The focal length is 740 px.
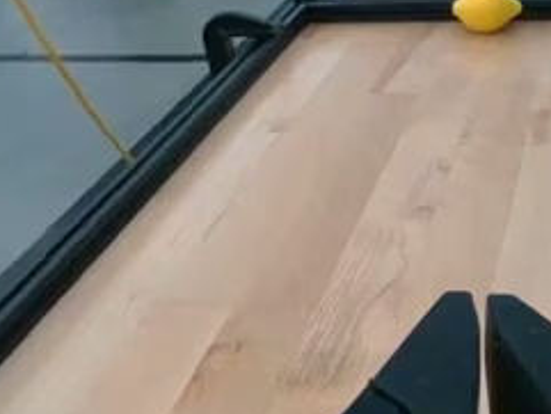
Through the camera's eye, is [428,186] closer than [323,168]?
Yes

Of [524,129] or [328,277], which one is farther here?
[524,129]

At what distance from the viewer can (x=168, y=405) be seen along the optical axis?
38.9 centimetres

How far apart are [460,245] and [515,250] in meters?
0.034

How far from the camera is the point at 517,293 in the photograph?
15.42 inches

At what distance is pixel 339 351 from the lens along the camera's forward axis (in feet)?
1.283

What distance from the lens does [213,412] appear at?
0.377 meters

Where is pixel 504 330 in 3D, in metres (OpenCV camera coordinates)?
(0.028, 0.015, 0.088)

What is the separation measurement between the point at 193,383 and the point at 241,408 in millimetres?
34

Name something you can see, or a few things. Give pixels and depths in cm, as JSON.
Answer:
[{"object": "small round yellow fruit", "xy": [485, 5], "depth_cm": 67.3}]

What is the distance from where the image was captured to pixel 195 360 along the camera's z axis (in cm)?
41.1

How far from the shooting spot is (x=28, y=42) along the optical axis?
392.7cm

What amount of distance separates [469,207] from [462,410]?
41.4 centimetres

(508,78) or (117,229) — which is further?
(508,78)

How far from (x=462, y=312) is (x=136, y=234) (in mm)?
444

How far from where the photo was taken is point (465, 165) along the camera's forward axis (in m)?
0.507

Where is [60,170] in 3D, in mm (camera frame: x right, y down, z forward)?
(-711, -125, 2706)

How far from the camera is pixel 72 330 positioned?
45.5 centimetres
